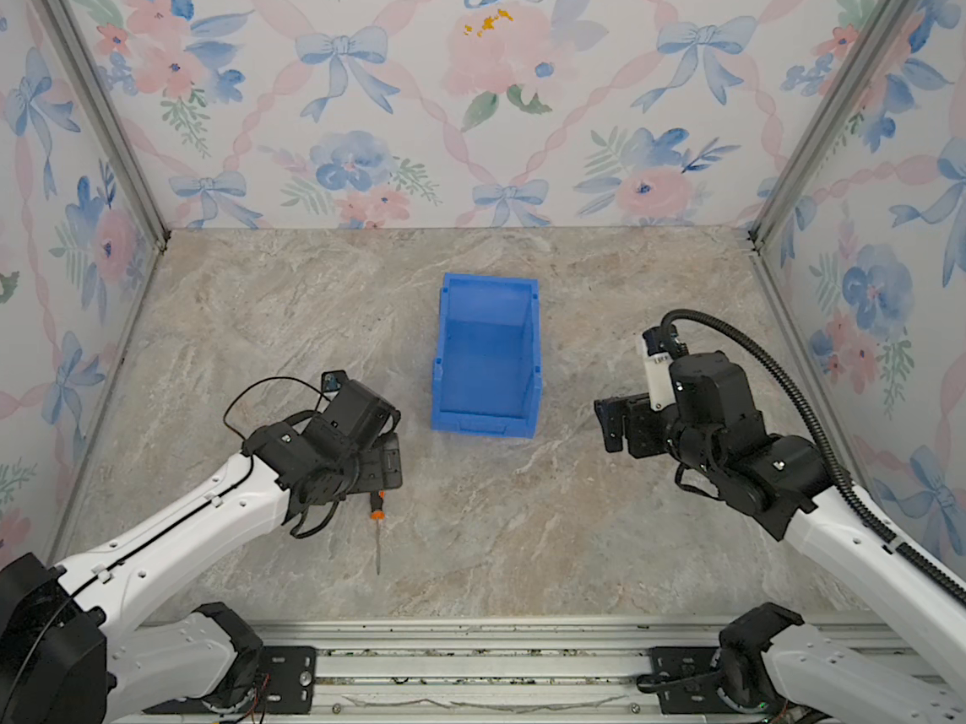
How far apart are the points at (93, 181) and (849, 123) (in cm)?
123.5
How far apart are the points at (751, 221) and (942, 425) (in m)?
0.52
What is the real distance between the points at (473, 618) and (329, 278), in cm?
61.5
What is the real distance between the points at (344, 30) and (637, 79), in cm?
47.2
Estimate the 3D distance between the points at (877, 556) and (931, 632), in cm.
5.4
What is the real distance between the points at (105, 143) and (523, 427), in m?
0.83
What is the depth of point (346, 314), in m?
1.10
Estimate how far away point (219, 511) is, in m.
0.51
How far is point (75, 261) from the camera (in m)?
0.98
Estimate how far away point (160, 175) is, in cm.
115.4
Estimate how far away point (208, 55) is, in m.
0.97
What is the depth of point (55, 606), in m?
0.44
